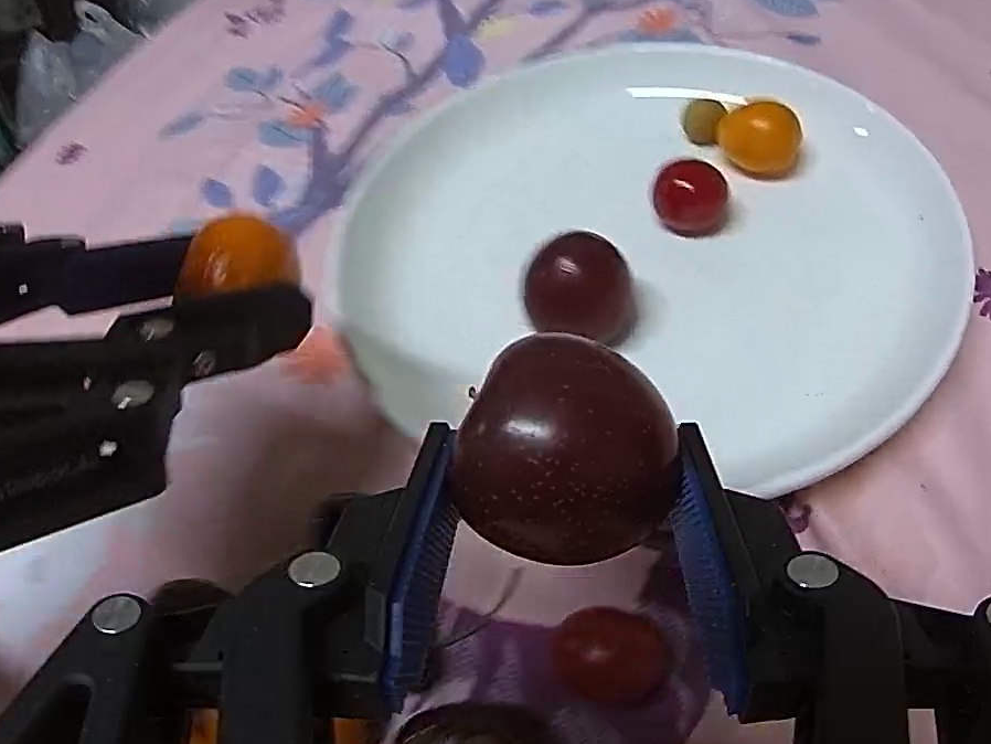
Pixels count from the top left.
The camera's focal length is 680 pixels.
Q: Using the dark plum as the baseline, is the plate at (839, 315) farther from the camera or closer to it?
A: farther
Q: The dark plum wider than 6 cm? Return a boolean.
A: false
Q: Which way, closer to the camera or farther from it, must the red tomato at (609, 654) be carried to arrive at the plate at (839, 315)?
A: farther
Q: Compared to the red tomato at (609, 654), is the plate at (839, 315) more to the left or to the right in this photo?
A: right
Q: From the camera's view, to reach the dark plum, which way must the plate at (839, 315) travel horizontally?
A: left
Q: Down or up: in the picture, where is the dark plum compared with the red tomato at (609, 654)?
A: up
